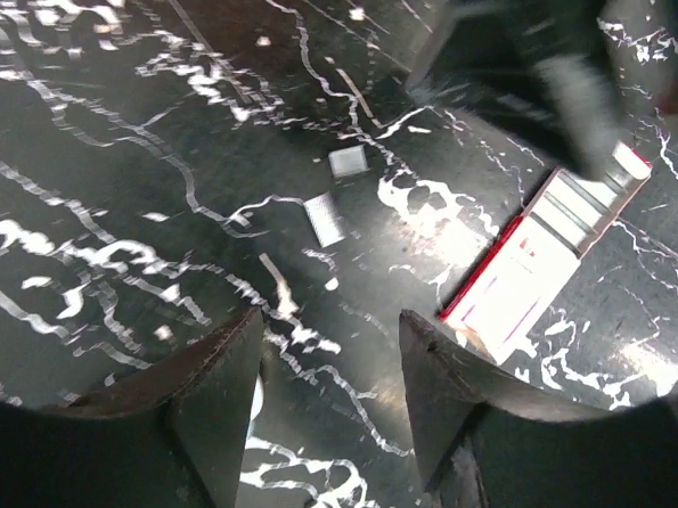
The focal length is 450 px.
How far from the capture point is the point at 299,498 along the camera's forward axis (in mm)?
239

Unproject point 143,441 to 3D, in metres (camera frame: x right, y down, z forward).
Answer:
(-0.026, 0.025, 0.058)

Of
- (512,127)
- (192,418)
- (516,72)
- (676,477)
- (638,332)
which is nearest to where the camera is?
(676,477)

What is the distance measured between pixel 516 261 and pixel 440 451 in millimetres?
154

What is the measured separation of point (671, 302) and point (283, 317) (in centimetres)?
21.5

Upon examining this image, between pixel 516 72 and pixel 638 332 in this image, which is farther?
pixel 638 332

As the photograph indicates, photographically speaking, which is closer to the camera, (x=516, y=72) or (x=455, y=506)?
(x=455, y=506)

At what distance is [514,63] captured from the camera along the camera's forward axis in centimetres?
12.1

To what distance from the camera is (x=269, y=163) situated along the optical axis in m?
0.225

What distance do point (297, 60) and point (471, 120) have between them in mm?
93

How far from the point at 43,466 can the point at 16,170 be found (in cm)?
22.5

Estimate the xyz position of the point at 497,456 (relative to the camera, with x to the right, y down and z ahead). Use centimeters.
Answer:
(2.2, 2.8, 6.2)

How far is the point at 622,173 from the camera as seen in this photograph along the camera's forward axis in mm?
229

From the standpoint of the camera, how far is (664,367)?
0.249 metres

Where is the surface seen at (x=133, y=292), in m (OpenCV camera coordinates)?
(-0.105, 0.020, 0.225)

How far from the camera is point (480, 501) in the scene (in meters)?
0.069

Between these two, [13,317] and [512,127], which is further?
[13,317]

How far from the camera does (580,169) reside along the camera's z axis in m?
0.127

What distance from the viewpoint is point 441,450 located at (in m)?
0.093

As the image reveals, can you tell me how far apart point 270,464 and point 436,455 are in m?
0.167

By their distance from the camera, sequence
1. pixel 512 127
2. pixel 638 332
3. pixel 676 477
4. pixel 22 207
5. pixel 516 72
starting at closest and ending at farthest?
pixel 676 477 → pixel 516 72 → pixel 512 127 → pixel 22 207 → pixel 638 332

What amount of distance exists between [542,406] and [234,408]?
71mm

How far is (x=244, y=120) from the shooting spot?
22.3 cm
